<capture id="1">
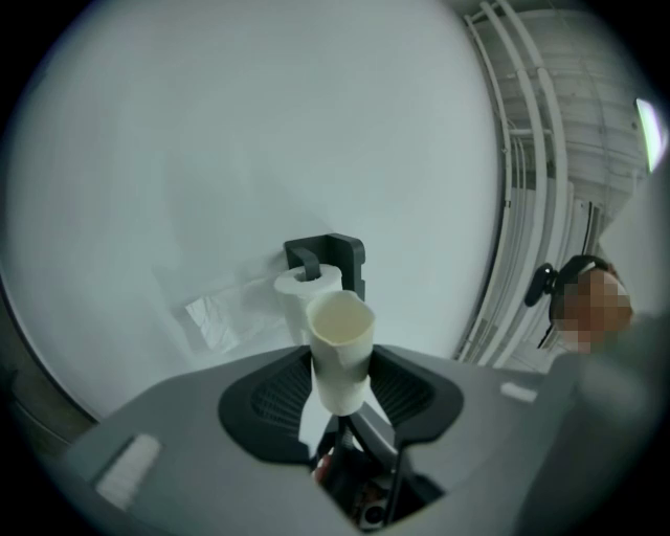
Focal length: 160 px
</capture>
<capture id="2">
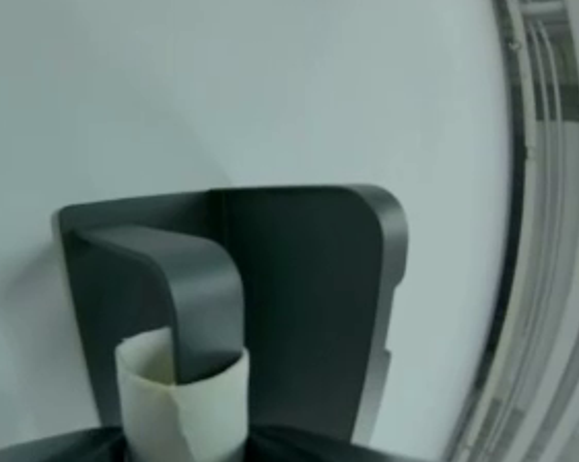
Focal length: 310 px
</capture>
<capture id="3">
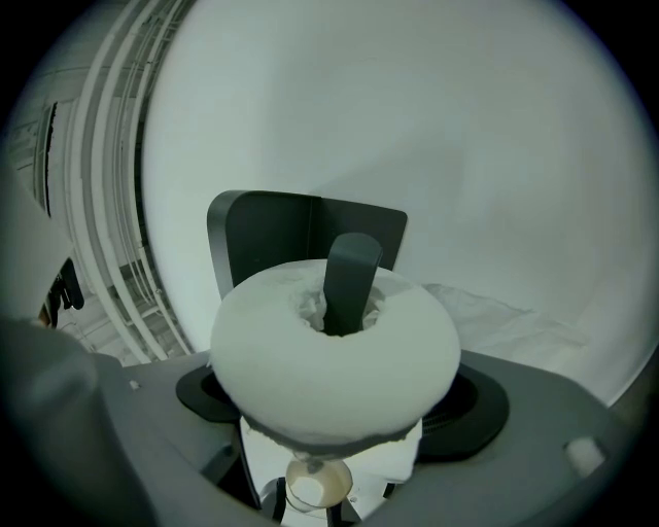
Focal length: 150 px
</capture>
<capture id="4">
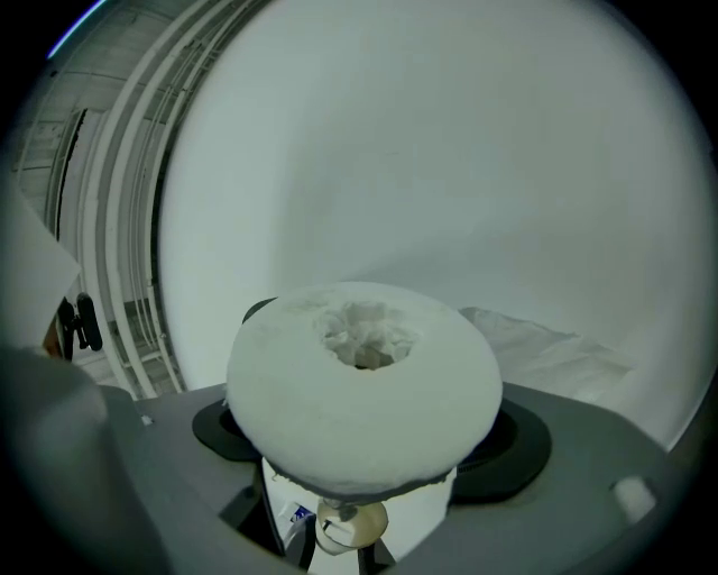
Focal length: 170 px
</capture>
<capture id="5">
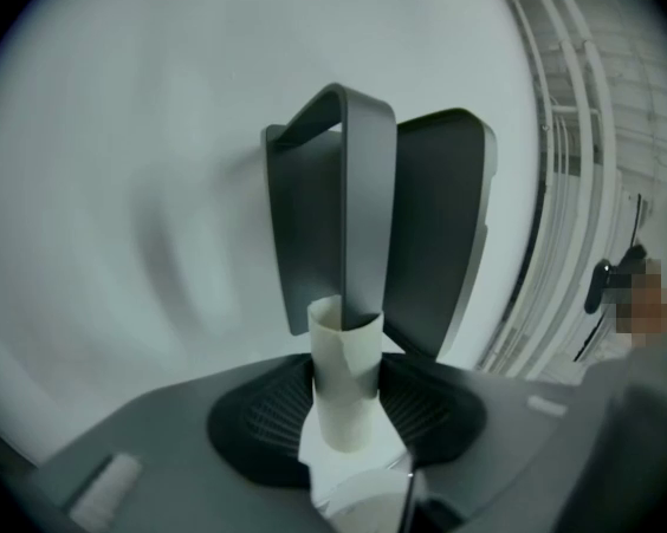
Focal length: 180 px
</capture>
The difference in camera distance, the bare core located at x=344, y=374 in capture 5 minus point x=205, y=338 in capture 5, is -34mm.
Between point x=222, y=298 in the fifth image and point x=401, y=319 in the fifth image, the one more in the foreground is point x=222, y=298 in the fifth image.
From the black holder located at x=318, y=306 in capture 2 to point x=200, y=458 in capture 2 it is 69mm.
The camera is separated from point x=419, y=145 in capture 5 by 89mm.
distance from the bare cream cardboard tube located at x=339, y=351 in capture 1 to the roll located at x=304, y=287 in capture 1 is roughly 122mm
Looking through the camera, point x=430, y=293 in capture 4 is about 120mm away.
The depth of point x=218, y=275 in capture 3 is 78mm.
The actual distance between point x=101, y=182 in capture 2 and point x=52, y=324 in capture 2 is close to 63mm.
